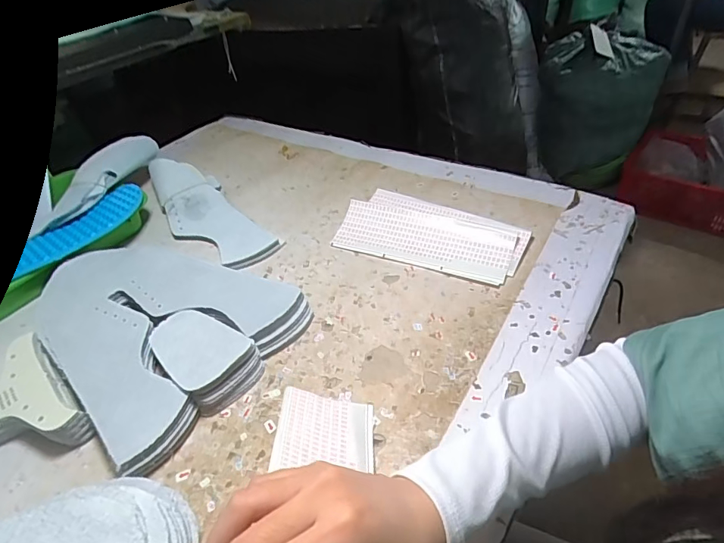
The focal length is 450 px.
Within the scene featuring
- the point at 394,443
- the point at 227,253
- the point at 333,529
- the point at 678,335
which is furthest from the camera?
the point at 227,253

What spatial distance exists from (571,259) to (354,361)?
0.845ft

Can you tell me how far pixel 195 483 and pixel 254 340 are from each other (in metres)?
0.125

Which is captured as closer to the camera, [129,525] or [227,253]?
[129,525]

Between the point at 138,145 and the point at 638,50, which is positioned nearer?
the point at 138,145

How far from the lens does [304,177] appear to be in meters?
0.667

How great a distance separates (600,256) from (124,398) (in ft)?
1.574

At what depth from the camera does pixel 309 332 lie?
45.0 centimetres

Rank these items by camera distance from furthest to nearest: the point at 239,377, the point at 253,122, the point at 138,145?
1. the point at 253,122
2. the point at 138,145
3. the point at 239,377

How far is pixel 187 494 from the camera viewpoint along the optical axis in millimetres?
343

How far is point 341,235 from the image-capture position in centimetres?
55.0

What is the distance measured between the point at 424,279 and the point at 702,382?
26.2 cm

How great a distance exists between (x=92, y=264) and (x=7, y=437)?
7.80 inches

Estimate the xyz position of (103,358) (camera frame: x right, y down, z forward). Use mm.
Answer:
(-233, 79, 409)

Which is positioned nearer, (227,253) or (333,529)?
(333,529)

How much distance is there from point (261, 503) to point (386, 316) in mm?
261

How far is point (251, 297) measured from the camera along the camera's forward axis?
1.466 ft

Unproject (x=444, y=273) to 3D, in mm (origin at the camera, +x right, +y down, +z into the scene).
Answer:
(88, 2, 484)

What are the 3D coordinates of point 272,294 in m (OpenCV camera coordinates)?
(-0.088, 0.022, 0.445)

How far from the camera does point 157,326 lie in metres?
0.432

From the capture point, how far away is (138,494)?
296mm

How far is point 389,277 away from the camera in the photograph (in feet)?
1.621

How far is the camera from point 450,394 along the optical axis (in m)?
0.381
